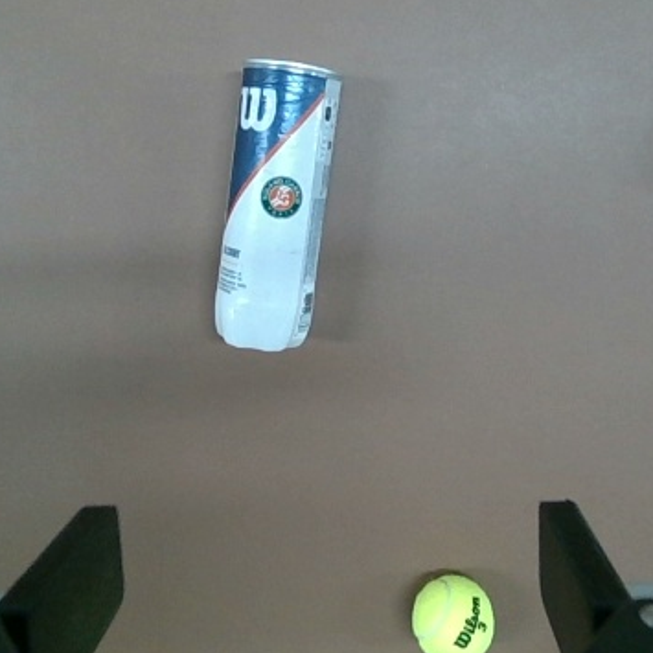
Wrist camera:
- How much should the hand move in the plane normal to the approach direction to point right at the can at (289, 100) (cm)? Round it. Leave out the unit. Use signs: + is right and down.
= -5, -13
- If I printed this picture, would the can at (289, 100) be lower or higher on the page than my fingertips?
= higher
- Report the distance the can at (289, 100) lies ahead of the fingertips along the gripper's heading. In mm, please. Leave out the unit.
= 357
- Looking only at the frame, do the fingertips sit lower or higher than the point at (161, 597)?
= higher
